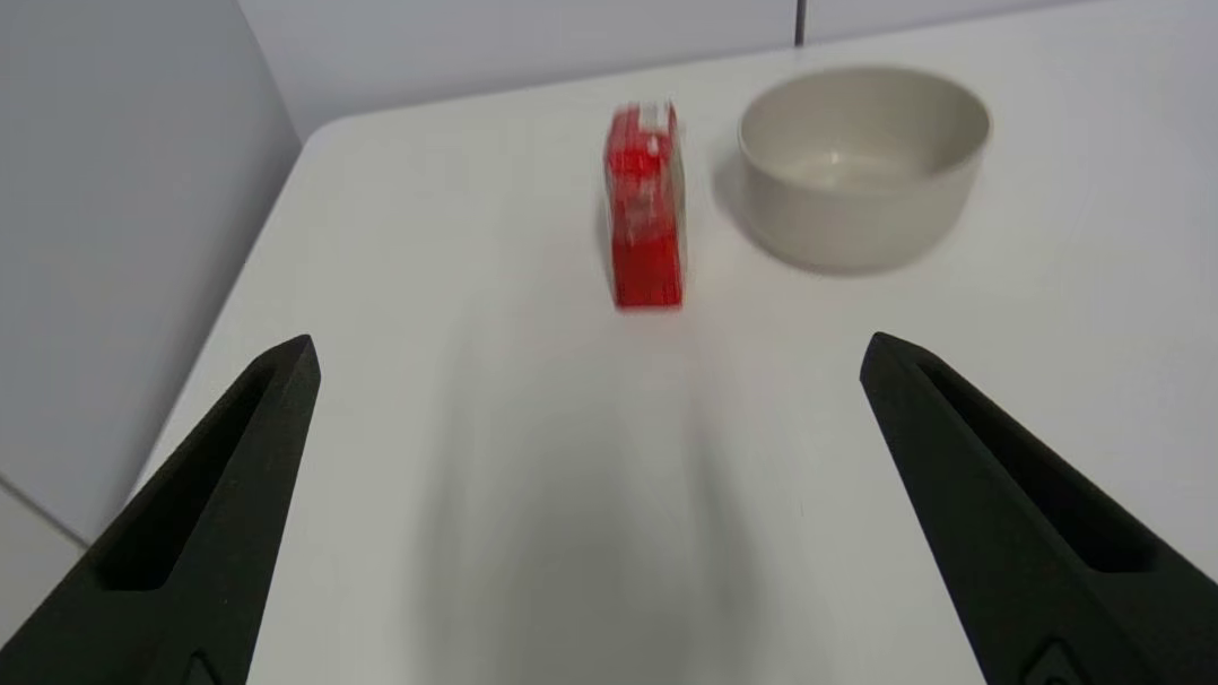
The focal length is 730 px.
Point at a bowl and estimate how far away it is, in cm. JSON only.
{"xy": [863, 136], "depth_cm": 40.2}
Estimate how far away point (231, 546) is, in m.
0.085
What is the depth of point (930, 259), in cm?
35.8
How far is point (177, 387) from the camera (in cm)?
41.5
